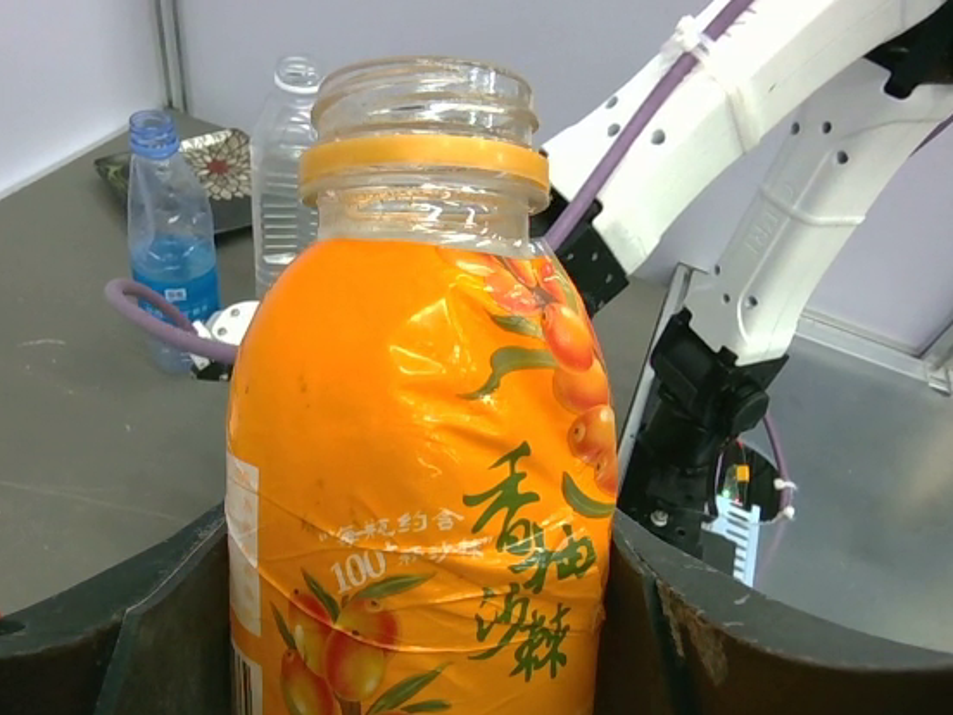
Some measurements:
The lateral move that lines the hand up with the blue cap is 17.9 centimeters to the left.
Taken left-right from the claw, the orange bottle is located 0.1 centimeters to the right.
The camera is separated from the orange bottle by 8.7 centimeters.
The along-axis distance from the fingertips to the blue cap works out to 35.6 centimeters.
